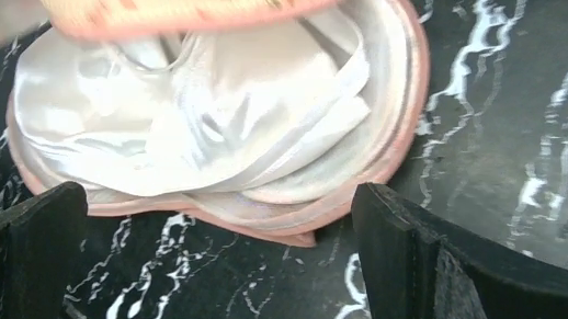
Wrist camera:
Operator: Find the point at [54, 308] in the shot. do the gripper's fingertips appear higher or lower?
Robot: higher
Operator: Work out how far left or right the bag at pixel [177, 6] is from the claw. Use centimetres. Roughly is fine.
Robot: left by 2 centimetres
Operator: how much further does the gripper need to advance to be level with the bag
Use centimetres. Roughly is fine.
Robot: about 8 centimetres
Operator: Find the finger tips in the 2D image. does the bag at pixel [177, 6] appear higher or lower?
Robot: higher
